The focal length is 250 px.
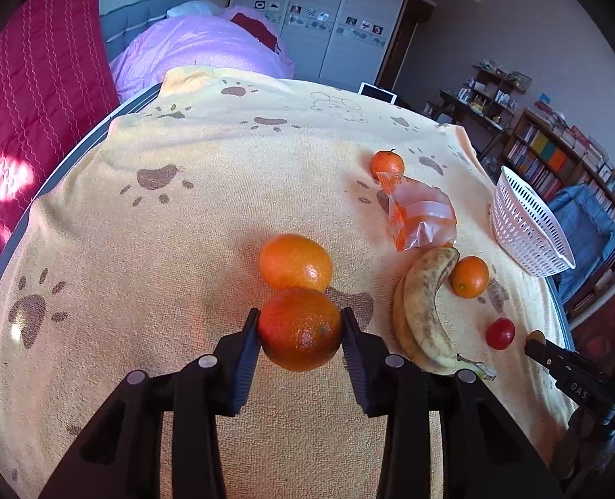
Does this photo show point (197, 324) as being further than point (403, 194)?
No

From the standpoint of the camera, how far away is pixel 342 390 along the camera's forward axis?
0.128 metres

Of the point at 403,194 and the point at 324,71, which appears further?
the point at 324,71

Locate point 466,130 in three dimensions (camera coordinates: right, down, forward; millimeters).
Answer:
(2081, -1547, 2478)

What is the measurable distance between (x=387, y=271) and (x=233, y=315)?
0.122 metres

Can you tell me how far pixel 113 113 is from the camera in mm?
276

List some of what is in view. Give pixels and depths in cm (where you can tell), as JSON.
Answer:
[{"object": "yellow paw-print towel", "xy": [182, 243], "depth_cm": 16.1}, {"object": "purple cover", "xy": [199, 46]}]

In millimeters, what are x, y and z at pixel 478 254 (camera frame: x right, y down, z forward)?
(202, 5, 243)

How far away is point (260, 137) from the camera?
0.823 feet

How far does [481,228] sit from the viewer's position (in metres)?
0.279

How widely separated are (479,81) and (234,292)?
11.760 feet

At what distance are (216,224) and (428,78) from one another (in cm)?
465.4

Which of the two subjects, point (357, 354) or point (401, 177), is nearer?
point (357, 354)

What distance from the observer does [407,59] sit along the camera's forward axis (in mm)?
3801

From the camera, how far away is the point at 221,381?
0.067 metres

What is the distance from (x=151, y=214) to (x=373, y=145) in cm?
28.3

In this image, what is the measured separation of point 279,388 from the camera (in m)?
0.121

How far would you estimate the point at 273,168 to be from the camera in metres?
0.233
